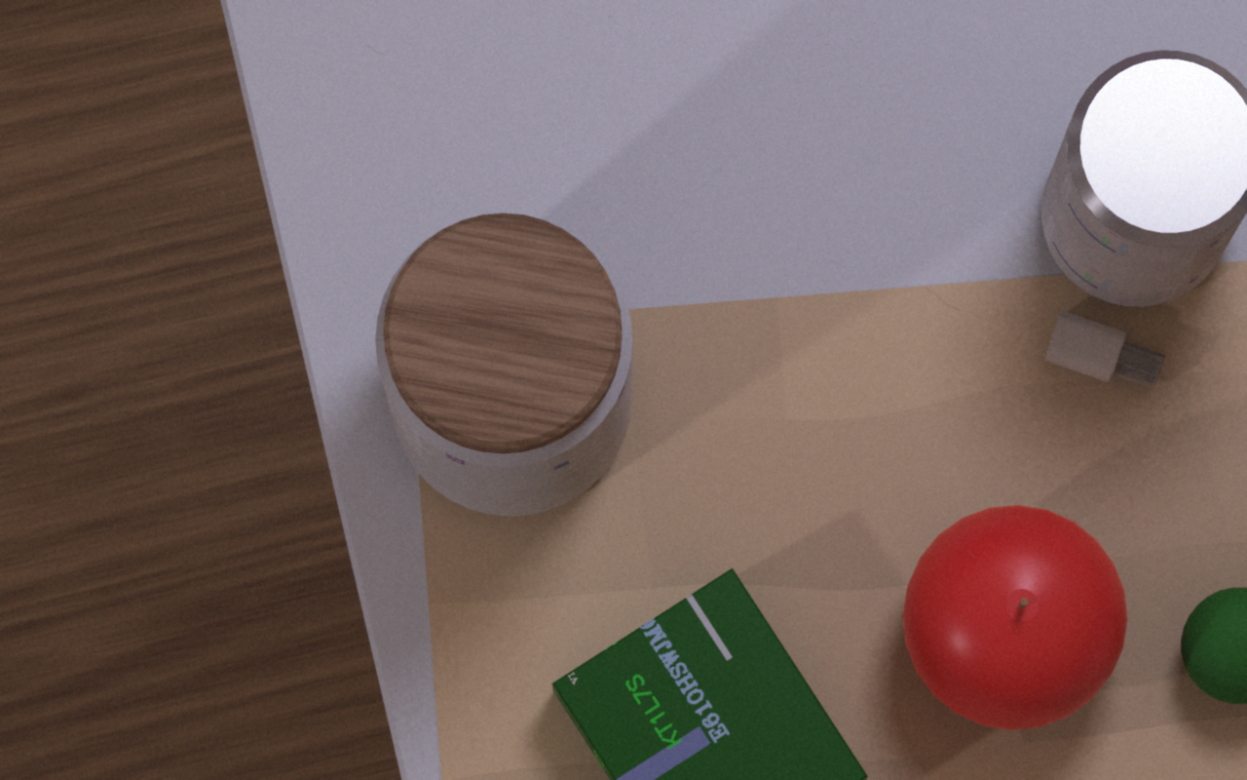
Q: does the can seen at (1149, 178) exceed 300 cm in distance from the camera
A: nope
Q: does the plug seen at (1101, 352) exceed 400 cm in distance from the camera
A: nope
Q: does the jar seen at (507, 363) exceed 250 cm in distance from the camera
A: nope
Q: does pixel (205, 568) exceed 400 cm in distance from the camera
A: nope
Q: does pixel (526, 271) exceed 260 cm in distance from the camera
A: nope
